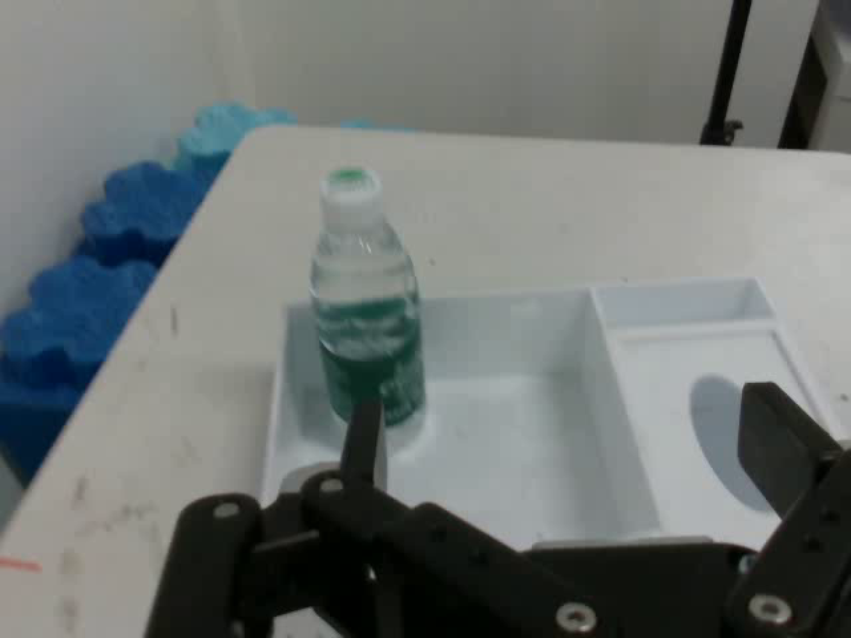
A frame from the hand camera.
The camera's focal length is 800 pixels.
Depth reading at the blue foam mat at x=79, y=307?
Estimated at 0.671 meters.
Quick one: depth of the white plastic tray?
It's roughly 0.487 meters from the lens.
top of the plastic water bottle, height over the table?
It reaches 0.199 meters.
